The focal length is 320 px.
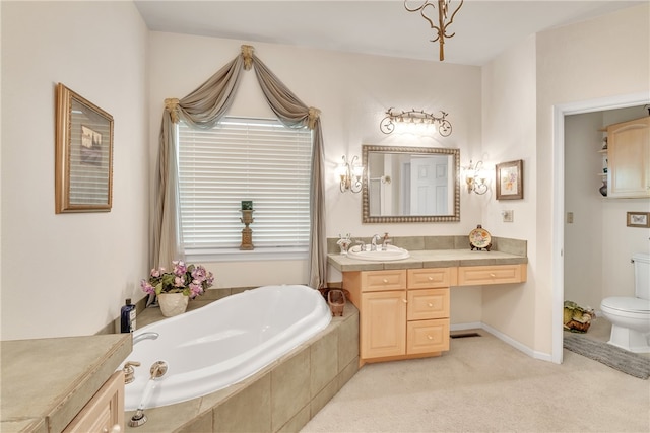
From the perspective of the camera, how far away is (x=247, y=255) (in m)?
2.80

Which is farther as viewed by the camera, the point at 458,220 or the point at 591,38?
the point at 458,220

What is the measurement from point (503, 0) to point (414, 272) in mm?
2075

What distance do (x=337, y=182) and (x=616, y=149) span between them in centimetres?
282

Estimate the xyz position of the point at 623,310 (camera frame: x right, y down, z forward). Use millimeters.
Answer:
(2532, 802, 2689)

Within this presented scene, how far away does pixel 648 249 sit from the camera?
3.15 metres

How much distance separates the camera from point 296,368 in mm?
1761

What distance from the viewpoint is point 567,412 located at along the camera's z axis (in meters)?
1.97

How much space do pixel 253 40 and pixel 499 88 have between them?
7.74 ft

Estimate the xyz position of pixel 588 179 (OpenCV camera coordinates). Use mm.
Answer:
(2897, -402, 3480)

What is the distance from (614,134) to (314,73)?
10.0 ft

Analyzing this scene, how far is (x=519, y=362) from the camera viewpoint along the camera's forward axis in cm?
260

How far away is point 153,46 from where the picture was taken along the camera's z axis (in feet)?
8.63

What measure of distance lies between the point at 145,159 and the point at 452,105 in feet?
9.51

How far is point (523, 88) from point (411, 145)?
104cm

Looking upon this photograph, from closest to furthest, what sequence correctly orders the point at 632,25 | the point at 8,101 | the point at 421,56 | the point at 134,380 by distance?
1. the point at 8,101
2. the point at 134,380
3. the point at 632,25
4. the point at 421,56

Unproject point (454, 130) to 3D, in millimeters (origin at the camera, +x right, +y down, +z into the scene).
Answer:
(1321, -881, 3230)

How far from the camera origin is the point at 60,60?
1409mm

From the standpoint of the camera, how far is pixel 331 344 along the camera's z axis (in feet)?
6.91

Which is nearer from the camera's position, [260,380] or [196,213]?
[260,380]

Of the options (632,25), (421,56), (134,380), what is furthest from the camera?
(421,56)

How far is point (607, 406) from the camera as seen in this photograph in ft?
6.64
